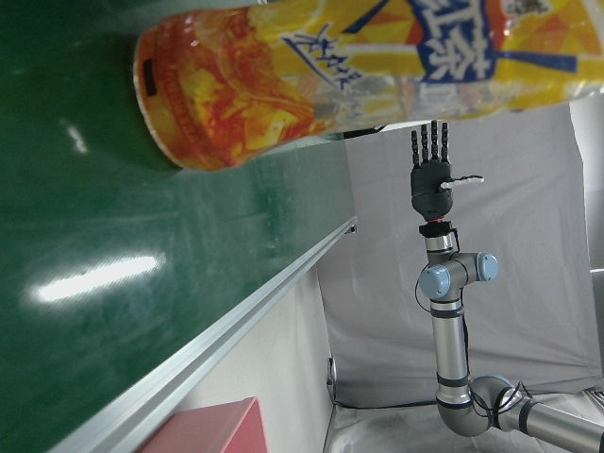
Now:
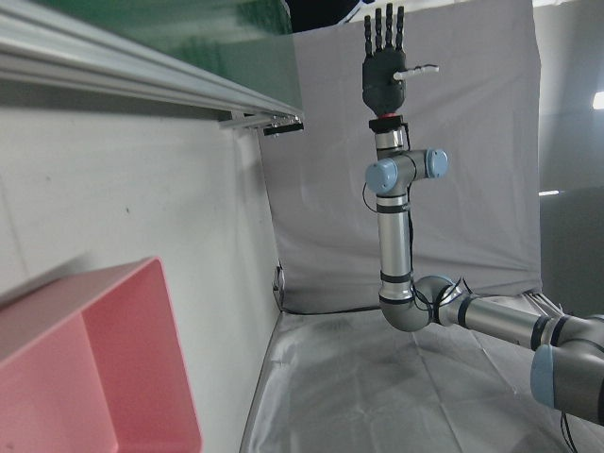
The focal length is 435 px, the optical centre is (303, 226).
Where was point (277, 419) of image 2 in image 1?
out of view
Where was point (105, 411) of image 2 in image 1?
out of view
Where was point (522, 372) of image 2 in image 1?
out of view
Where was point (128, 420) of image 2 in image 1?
out of view
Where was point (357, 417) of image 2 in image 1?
out of view
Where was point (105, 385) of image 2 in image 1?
out of view
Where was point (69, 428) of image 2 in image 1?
out of view
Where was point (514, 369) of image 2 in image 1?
out of view
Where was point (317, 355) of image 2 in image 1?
out of view
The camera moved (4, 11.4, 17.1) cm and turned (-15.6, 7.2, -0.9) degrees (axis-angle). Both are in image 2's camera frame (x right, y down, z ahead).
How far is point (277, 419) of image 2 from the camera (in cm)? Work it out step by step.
Same point in image 1: out of view, so can't triangulate
Estimated depth ≈ 97.0 cm
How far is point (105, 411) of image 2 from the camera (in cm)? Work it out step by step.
Same point in image 1: out of view, so can't triangulate
Estimated depth ≈ 48.0 cm
